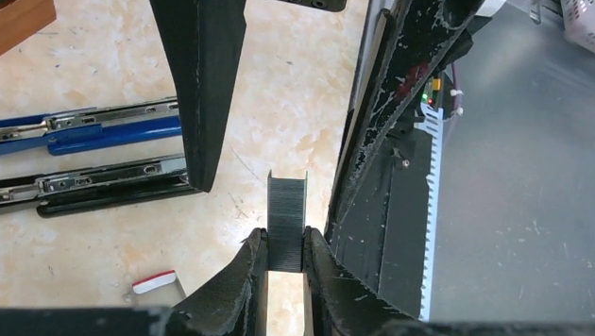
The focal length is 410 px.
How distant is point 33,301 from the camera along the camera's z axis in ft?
1.027

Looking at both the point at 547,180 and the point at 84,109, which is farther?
the point at 547,180

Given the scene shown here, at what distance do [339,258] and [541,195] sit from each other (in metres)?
0.327

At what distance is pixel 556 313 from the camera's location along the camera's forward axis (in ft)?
1.627

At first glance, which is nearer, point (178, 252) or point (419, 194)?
point (178, 252)

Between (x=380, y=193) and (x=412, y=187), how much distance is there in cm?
4.5

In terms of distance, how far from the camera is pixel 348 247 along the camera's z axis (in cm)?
43.2

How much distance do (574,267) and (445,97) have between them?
0.281 metres

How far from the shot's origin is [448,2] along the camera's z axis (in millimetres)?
99

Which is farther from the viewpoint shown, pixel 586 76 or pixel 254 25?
pixel 586 76

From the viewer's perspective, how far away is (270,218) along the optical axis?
0.443 ft

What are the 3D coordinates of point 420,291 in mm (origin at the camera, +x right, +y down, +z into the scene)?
(133, 133, 438)

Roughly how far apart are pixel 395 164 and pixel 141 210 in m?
0.288

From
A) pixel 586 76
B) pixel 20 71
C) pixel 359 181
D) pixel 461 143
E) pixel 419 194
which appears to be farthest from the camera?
pixel 586 76

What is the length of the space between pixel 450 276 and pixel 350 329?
444 millimetres

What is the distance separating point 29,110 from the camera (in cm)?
36.7

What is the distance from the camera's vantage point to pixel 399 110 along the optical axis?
11.9 cm

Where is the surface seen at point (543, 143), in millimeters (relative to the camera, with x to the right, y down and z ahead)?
(360, -35, 605)

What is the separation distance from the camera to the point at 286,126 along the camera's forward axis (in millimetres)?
464

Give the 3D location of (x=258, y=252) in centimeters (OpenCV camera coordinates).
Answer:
(-1.1, 2.4, 11.5)

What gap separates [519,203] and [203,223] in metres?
0.415

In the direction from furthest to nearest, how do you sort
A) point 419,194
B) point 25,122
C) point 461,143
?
point 461,143 > point 419,194 > point 25,122

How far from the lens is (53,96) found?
0.380 metres
